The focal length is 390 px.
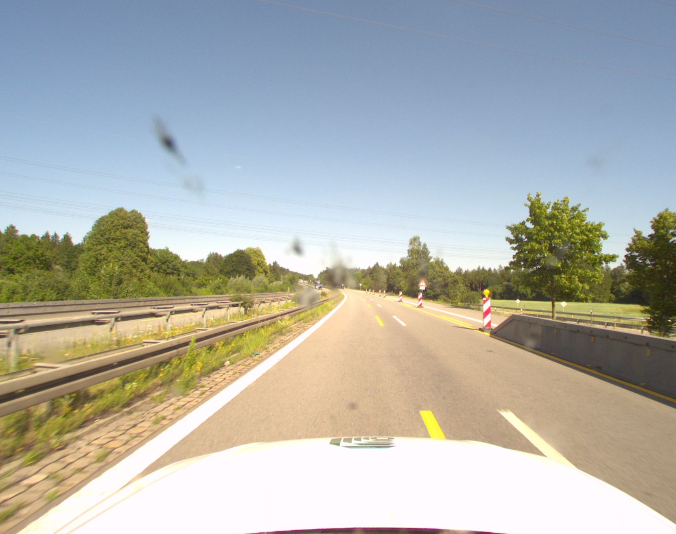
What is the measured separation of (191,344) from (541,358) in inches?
267

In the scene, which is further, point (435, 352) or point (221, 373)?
point (435, 352)

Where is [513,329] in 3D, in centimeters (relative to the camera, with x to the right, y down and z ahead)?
(514, 180, 1121)

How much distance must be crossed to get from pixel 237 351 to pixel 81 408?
470cm

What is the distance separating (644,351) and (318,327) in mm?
11458

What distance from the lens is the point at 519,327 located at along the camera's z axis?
35.6ft

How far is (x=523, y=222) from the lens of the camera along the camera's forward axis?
81.6 feet

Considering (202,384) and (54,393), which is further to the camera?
(202,384)

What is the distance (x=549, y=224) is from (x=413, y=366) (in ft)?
68.3

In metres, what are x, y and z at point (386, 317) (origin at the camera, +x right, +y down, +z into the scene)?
(2.48, 2.57, 19.80)

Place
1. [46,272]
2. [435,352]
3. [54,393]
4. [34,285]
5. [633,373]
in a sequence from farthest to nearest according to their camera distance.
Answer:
[46,272]
[34,285]
[435,352]
[633,373]
[54,393]

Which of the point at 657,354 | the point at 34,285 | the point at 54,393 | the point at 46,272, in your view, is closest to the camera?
the point at 54,393

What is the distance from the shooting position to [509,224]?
24.9 meters

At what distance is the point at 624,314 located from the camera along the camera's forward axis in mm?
40291

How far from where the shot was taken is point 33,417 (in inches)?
154

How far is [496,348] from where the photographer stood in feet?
30.8

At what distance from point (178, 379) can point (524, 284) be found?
983 inches

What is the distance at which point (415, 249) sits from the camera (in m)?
77.3

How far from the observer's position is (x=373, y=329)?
14349 mm

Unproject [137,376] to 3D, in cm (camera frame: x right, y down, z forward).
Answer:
(-280, 152, 560)

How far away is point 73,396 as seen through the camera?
178 inches

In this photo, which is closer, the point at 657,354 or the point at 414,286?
the point at 657,354

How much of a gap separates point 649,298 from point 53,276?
30.8 meters
